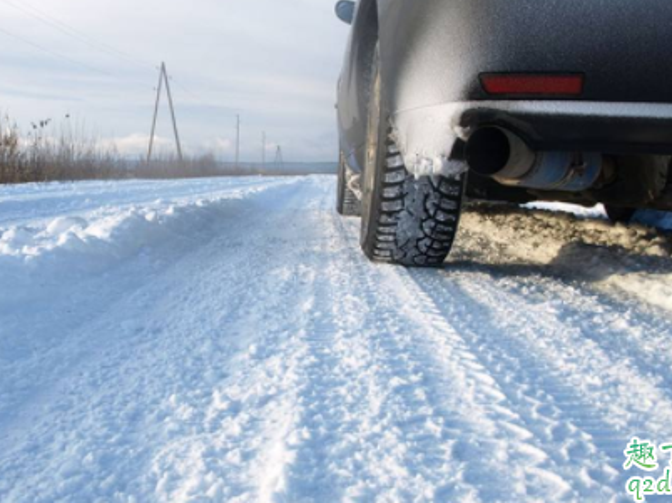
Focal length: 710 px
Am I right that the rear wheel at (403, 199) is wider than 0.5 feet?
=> yes
